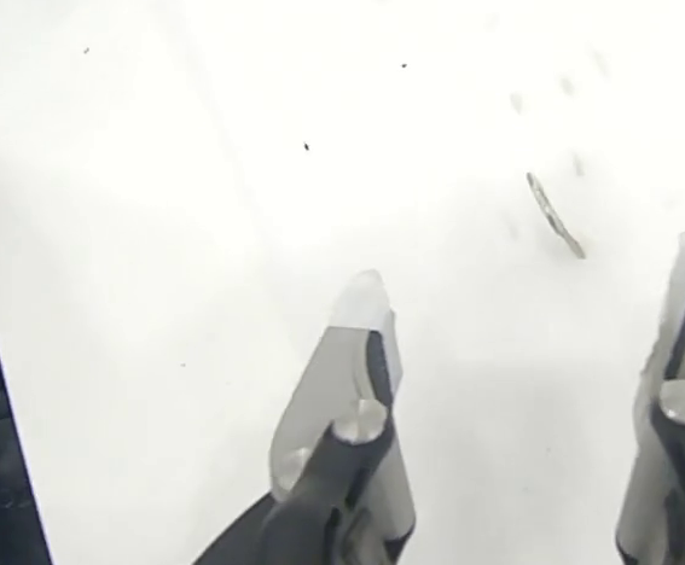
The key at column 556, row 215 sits 17.0 cm from the camera.
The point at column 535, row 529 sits 16.1 cm from the camera.
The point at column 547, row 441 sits 16.3 cm from the camera.
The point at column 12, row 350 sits 24.3 cm from the camera.
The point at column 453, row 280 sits 18.0 cm from the camera.
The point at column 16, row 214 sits 25.2 cm from the camera.
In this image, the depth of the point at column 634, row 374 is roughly 15.5 cm.
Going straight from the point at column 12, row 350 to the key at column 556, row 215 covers 20.8 cm.
